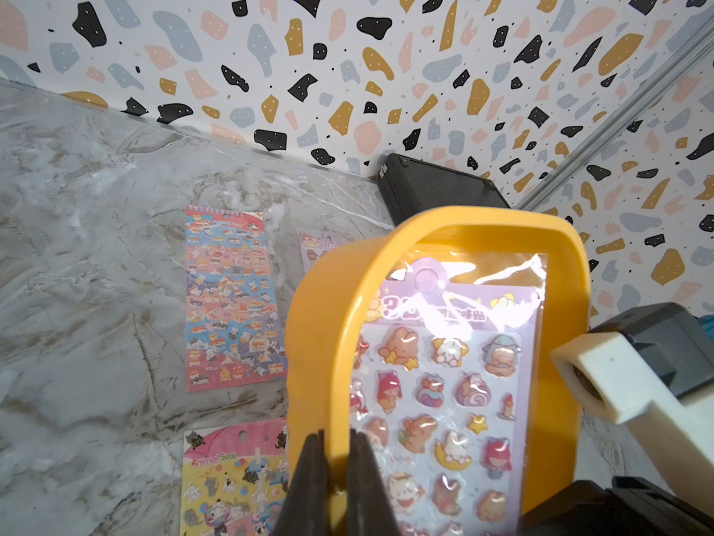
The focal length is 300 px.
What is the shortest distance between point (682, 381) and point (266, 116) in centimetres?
52.5

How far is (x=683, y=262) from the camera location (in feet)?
1.921

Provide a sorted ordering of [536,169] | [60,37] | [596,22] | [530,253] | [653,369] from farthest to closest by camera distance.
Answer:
[536,169] → [596,22] → [60,37] → [530,253] → [653,369]

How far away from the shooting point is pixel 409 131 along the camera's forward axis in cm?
57.8

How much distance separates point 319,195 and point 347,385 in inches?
17.30

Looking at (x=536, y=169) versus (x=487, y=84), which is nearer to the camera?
(x=487, y=84)

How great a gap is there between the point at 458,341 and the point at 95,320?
0.294 meters

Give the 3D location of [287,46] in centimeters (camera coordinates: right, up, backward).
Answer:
(-9.8, 28.6, -42.1)

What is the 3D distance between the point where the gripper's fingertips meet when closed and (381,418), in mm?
54

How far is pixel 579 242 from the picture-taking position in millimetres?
147

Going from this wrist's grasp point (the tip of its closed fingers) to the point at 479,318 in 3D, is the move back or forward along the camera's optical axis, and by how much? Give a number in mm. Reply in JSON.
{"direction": "forward", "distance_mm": 62}

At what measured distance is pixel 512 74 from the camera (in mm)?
550

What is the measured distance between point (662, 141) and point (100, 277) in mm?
934

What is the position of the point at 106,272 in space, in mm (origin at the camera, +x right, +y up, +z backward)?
(-241, -4, -272)

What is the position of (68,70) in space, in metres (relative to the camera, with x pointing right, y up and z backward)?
(-0.369, 0.236, -0.369)

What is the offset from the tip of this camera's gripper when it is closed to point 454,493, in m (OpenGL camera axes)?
(0.056, -0.055, -0.061)

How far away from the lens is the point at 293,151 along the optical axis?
542mm

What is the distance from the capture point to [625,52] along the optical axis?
1.899 ft

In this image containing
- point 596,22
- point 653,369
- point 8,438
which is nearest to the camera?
point 653,369

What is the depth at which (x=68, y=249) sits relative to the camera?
10.55 inches

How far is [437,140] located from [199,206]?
0.458 m

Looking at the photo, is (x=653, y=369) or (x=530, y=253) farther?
(x=530, y=253)

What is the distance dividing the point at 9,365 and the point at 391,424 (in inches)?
11.11

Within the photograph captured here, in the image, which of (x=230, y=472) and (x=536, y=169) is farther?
(x=536, y=169)

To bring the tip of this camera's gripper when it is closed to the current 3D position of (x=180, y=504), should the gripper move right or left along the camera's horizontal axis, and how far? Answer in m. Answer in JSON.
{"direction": "left", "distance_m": 0.125}

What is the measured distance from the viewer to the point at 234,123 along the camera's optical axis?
47.8 cm

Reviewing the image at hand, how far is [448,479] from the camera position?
0.153 metres
